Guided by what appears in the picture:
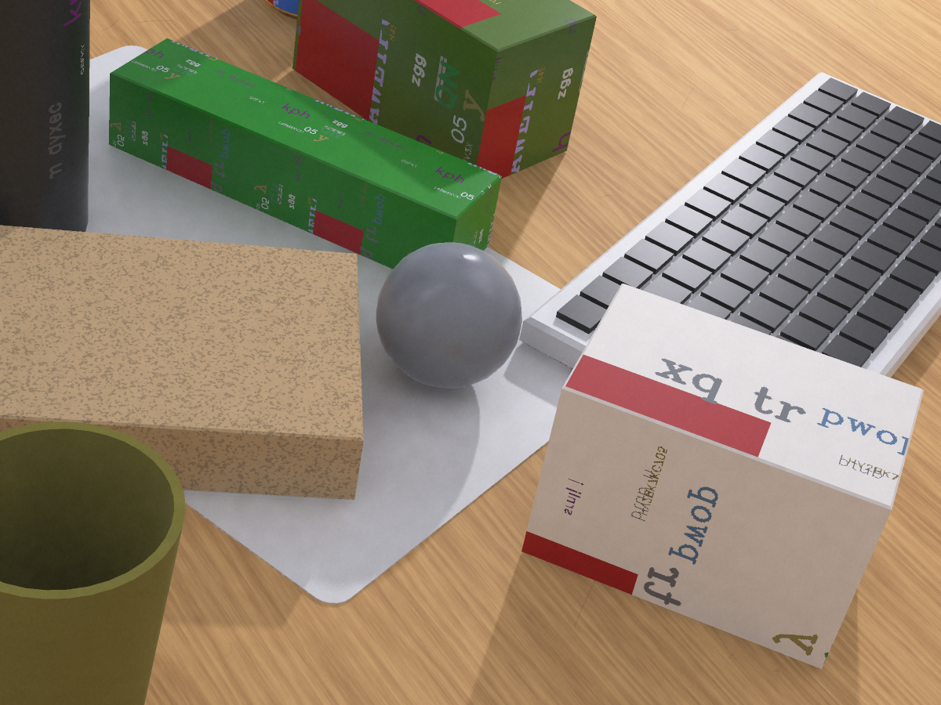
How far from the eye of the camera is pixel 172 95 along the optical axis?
0.709 m

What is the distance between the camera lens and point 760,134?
81.1 centimetres

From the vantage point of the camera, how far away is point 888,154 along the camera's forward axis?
81.1 cm

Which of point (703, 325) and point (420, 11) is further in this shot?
point (420, 11)

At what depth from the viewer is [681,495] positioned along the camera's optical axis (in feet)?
1.769

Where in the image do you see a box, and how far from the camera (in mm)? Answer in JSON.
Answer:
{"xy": [454, 71], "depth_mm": 735}

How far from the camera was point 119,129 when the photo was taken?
73.2 centimetres

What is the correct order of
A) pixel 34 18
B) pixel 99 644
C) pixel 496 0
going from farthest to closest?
1. pixel 496 0
2. pixel 34 18
3. pixel 99 644

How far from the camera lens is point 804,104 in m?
0.836

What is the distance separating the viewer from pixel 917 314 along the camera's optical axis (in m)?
0.709

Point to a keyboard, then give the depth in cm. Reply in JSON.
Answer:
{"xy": [789, 236], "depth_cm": 73.7}

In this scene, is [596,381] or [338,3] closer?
[596,381]

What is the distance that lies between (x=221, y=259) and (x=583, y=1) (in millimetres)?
372

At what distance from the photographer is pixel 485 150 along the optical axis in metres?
0.746

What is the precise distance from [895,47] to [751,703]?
0.519 m

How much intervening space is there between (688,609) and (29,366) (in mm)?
245

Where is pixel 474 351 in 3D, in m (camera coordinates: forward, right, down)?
(0.611, 0.002, 0.000)

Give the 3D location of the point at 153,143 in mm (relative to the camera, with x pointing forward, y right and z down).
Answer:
(726, -141, -93)

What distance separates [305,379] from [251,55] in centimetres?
28.9
